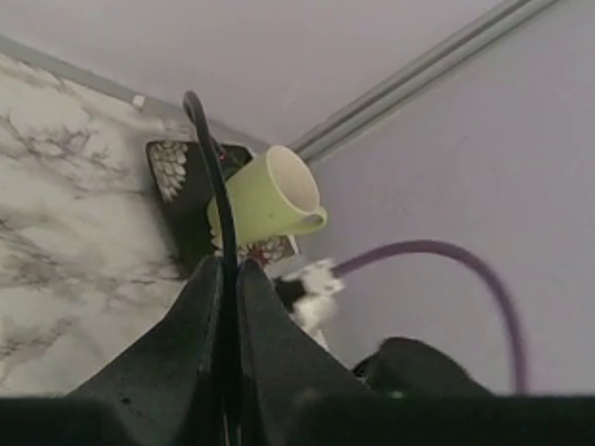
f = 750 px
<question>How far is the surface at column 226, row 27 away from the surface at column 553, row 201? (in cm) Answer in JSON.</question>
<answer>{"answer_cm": 41.3}</answer>
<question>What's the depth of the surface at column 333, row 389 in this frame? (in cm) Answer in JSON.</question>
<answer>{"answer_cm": 8.4}</answer>
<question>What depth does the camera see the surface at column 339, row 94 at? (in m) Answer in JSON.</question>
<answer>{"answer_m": 1.007}</answer>
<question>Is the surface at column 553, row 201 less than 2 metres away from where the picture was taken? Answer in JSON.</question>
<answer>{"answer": true}</answer>
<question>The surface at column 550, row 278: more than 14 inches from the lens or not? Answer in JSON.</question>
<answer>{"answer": true}</answer>
